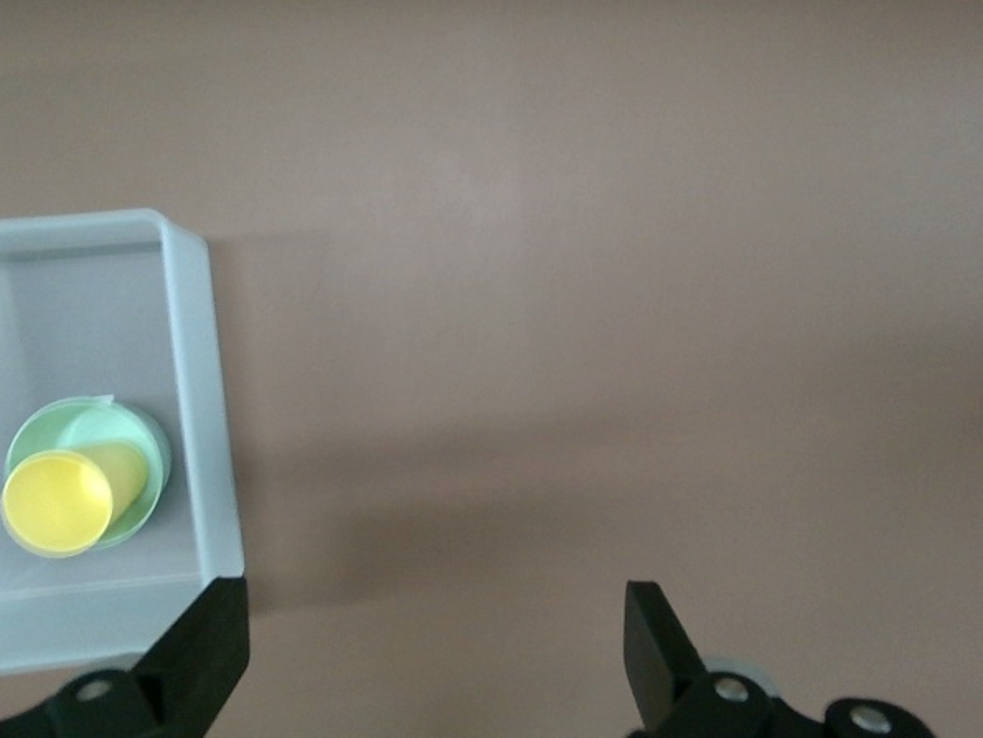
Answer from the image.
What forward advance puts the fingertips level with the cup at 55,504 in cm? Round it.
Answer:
Approx. 27 cm.
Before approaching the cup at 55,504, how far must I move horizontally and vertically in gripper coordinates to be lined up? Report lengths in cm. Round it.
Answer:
Go 28 cm left and 7 cm down.
